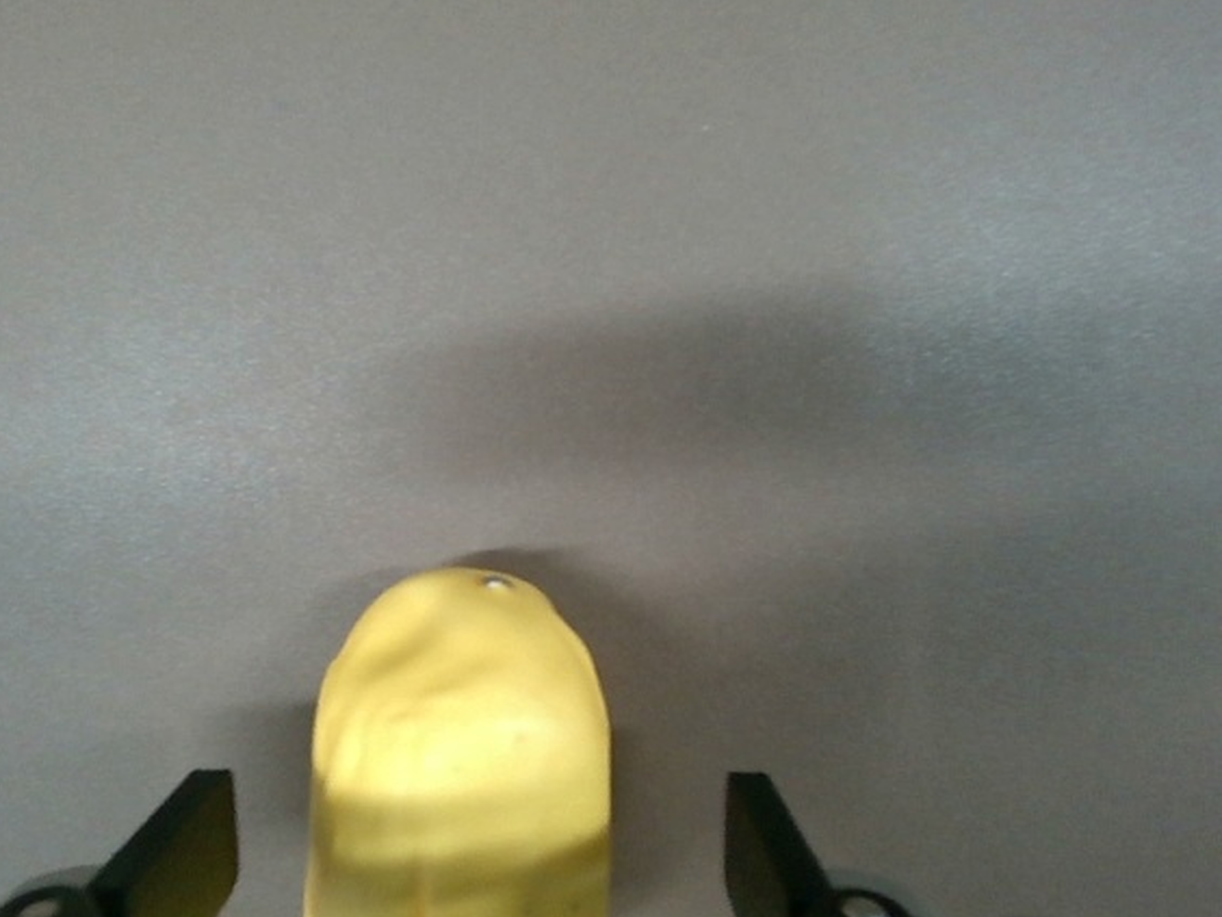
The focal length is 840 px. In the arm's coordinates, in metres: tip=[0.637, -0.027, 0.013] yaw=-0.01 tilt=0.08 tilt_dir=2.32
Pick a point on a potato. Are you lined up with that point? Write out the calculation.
Potato: at (460, 785)
Where the gripper would land: (482, 827)
Offset right in the image ≈ 0.001 m
Offset up in the image ≈ 0.020 m
Image right, in the arm's axes = (cos(yaw), sin(yaw)) = (cos(-0.01), sin(-0.01)) = (1.000, -0.010)
Image up, in the arm's axes = (-sin(yaw), cos(yaw)) = (0.010, 1.000)
Move = offset right · image right + offset up · image up = 0.001 · (1.000, -0.010) + 0.020 · (0.010, 1.000) = (0.001, 0.020) m
New position = tip + move = (0.637, -0.027) + (0.001, 0.020) = (0.638, -0.007) m
Length of the move = √(0.001² + 0.020²) = 0.02002 m
Lined up (within 0.02 m)? 0.02002 ≥ 0.02, so no
